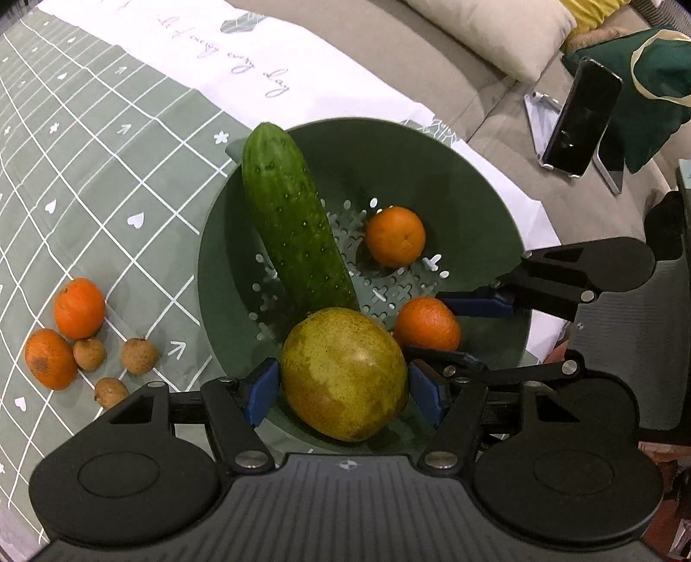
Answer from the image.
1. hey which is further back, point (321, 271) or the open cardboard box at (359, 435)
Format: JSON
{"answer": null}
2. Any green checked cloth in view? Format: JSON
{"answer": true}
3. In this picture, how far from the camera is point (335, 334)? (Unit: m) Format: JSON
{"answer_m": 0.137}
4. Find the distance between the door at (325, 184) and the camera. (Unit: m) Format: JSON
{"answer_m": null}
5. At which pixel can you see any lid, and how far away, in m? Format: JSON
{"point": null, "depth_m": null}
